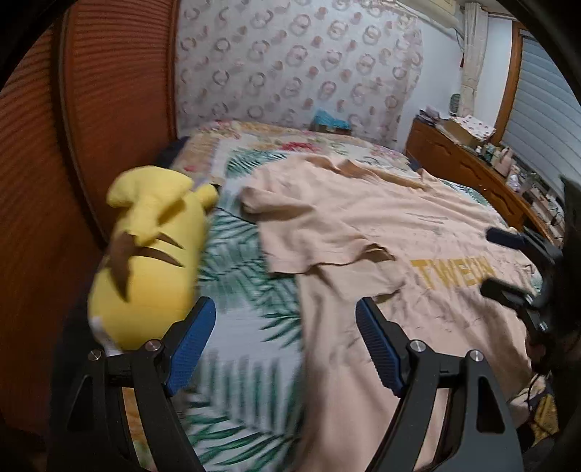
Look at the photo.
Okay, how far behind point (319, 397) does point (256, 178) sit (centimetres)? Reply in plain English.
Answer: Roughly 17.0 cm.
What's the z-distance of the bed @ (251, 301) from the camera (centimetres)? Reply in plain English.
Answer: Its depth is about 18.3 cm.
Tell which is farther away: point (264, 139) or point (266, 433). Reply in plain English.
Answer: I'd go with point (264, 139).
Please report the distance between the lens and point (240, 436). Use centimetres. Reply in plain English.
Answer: It's roughly 10.6 cm from the lens.
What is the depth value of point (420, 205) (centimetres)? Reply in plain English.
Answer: I'd say 31.9 cm.
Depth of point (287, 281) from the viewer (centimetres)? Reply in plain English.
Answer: Somewhere near 20.1 cm.
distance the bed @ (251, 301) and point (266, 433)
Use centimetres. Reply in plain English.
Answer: I get 10.7 cm.
